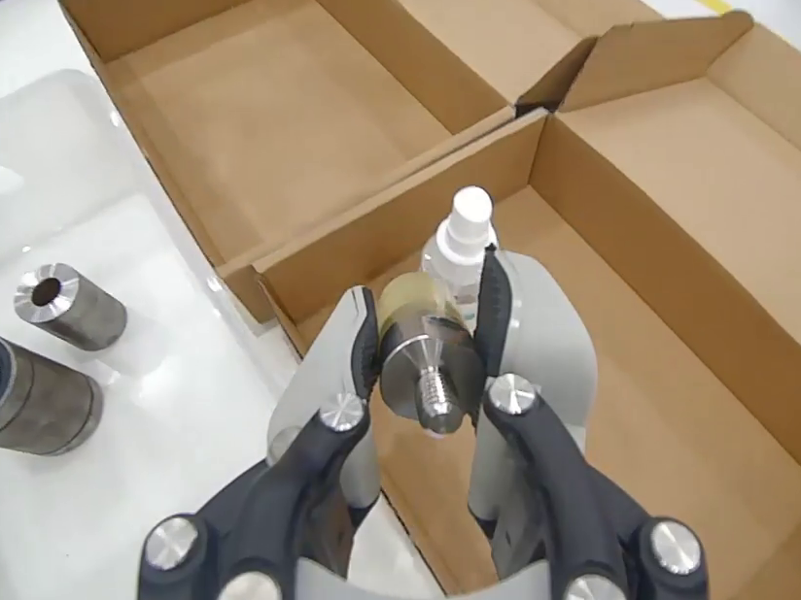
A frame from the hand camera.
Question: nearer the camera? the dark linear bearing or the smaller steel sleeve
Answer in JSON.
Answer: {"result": "dark linear bearing"}

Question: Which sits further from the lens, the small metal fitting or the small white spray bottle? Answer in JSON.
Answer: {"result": "small white spray bottle"}

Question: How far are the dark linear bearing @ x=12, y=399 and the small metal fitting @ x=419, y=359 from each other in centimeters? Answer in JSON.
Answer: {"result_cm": 22.9}

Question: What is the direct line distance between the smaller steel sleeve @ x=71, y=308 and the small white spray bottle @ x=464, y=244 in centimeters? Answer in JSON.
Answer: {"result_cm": 23.0}

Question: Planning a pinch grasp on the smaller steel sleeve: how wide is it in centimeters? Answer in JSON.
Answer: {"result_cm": 3.8}

